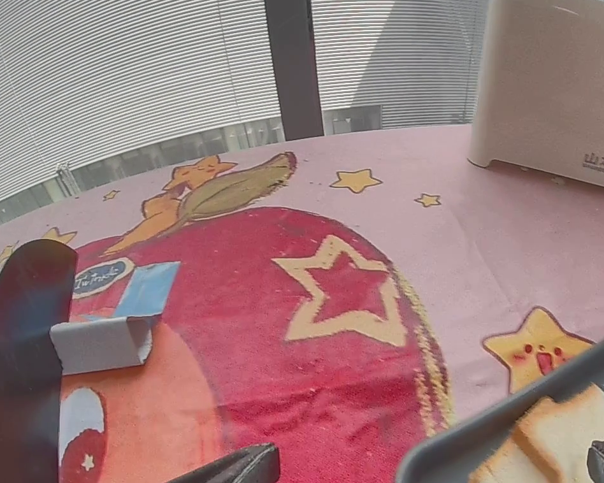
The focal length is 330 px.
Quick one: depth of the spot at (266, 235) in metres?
0.241m
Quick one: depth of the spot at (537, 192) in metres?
0.228m
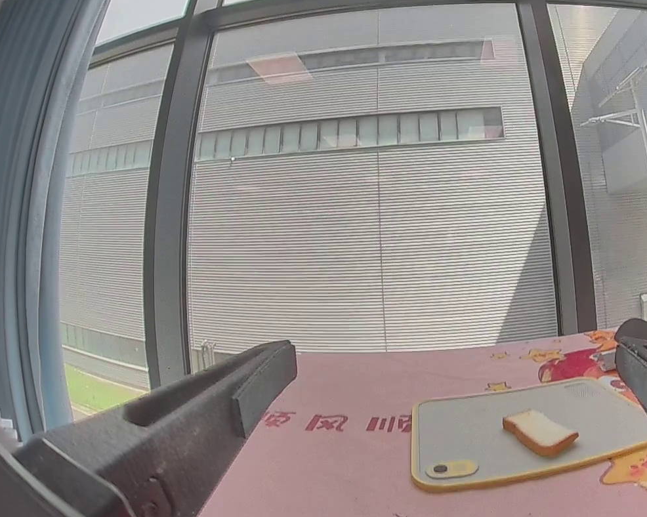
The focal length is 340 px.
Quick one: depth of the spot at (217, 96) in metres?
1.296m
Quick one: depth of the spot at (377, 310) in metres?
1.081m
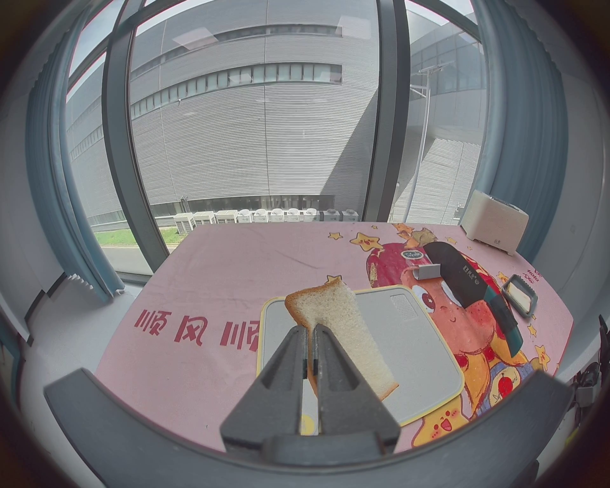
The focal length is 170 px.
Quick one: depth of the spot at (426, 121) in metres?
0.537m
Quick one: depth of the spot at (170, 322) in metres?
0.195m
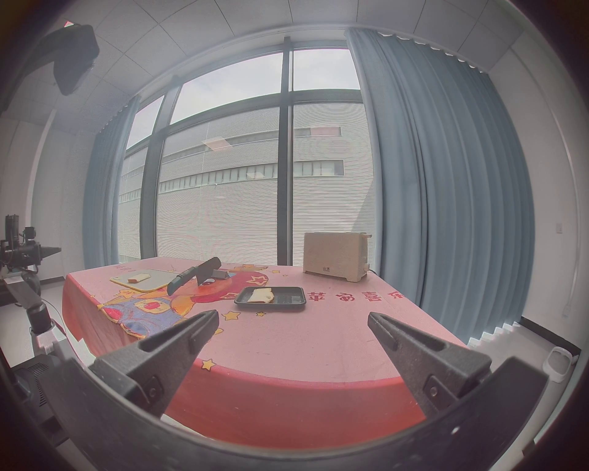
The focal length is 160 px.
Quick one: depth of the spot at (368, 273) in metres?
0.571m
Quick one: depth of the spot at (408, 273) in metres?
0.635m
